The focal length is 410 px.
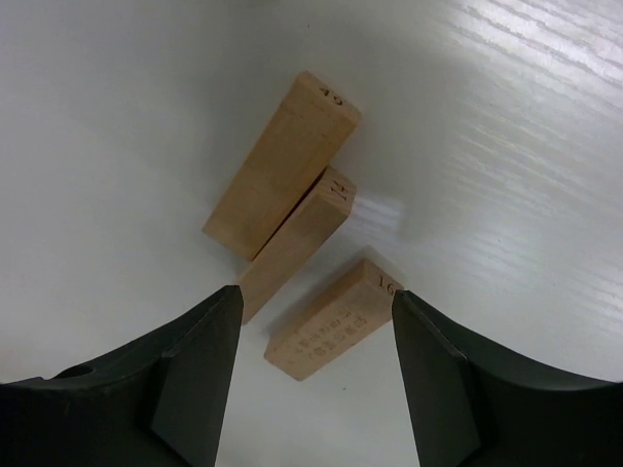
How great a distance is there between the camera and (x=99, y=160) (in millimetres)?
175

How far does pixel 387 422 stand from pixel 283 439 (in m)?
0.074

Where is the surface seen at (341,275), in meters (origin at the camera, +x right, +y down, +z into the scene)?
(0.014, 0.019, 0.181)

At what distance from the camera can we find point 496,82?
0.420 feet

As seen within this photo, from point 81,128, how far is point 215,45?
0.234 feet

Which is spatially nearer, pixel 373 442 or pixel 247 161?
pixel 247 161

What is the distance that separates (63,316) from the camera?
238mm

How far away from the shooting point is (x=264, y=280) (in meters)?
0.163

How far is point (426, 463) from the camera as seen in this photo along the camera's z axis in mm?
99

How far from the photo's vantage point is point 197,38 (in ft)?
0.460

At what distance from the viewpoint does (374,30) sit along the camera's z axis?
128 millimetres

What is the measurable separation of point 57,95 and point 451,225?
16.5cm

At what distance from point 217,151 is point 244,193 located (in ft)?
0.074

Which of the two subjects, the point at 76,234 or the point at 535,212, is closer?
the point at 535,212

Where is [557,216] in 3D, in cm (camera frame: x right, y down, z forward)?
(9.1, -0.6, 14.7)

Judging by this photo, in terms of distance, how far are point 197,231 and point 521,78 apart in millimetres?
140

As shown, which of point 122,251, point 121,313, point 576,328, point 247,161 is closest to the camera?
point 247,161

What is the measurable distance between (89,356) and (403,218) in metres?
0.217

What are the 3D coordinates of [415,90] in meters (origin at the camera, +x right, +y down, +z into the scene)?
(0.035, -0.048, 0.135)

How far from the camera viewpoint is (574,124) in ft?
0.426

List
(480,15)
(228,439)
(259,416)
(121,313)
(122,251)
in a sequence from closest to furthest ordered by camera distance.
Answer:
(480,15) → (122,251) → (121,313) → (259,416) → (228,439)

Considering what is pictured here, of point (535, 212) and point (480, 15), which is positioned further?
point (535, 212)

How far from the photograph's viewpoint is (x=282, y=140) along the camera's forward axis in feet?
0.457
